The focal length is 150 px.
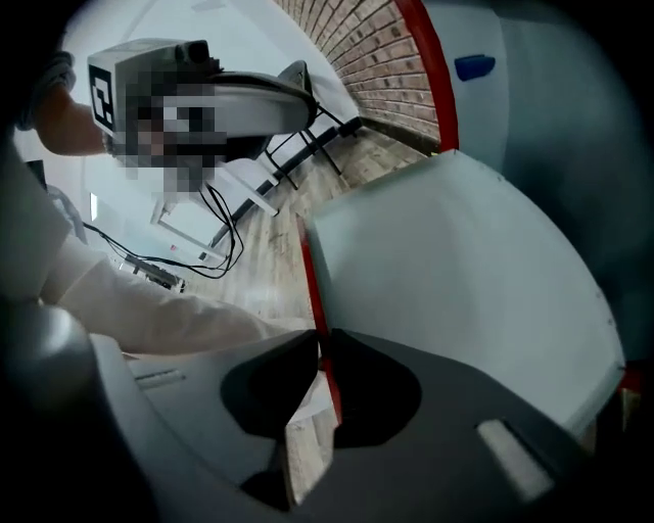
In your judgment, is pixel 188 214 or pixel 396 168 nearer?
pixel 396 168

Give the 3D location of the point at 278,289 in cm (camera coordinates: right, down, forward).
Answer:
(-23.6, 16.6, 72.5)

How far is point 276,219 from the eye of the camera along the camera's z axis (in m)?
1.067

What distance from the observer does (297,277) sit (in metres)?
0.682

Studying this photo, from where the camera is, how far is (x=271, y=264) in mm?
855

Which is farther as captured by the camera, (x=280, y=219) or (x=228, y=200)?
(x=228, y=200)

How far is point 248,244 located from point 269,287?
58.1cm

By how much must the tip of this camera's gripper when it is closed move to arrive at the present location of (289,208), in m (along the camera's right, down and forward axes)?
(-0.247, -0.376, 0.911)

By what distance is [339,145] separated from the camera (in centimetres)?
106.0

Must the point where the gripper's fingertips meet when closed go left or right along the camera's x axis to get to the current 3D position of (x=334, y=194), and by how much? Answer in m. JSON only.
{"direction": "right", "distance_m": 0.050}

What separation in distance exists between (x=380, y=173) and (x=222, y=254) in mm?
1684

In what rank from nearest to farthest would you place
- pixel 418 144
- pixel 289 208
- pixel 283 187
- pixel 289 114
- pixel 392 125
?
pixel 289 114 → pixel 418 144 → pixel 392 125 → pixel 289 208 → pixel 283 187

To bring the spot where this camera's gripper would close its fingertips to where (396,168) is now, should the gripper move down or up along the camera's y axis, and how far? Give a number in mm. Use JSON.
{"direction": "up", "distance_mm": 458}

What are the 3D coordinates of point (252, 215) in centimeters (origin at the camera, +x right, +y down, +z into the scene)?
(-74.5, -41.3, 144.4)

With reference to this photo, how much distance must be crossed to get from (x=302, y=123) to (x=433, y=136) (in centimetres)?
65.8

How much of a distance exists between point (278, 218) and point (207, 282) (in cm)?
126.9

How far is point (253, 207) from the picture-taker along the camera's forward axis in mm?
1531

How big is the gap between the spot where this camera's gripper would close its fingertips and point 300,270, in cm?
59.3

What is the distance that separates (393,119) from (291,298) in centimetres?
102.2

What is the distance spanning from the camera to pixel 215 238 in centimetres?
177.7

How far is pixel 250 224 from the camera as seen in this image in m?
1.356

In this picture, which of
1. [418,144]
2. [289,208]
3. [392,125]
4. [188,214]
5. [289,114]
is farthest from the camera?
[188,214]

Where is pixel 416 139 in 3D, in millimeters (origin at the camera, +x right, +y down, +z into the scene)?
(405, -526, 538)

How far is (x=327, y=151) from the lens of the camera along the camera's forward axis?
44.19 inches

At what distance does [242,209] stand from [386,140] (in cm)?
155.6

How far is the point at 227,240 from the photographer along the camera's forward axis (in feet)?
5.316

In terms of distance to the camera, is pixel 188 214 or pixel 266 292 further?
pixel 188 214
